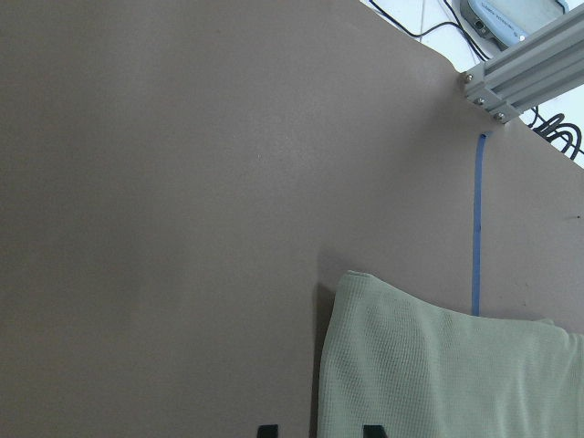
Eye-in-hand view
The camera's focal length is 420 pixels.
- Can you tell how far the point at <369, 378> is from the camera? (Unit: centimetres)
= 28.7
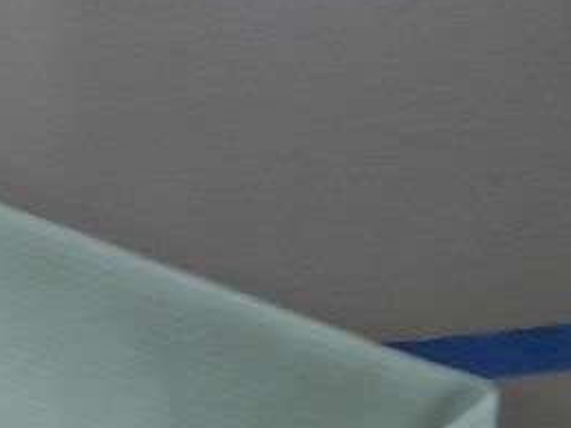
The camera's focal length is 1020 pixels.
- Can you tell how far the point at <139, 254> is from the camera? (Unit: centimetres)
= 25.6
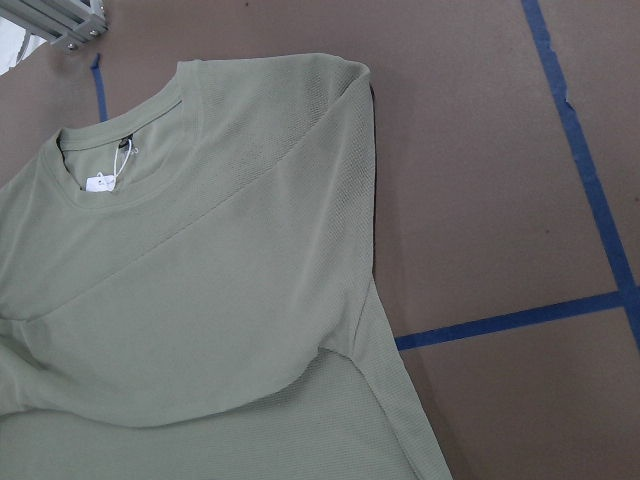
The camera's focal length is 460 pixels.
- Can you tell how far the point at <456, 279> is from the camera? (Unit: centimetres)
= 32.0
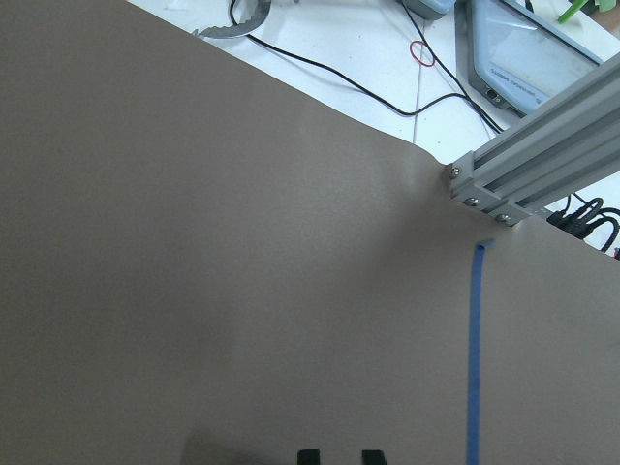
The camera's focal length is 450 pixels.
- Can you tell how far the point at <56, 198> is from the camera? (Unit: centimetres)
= 21.7
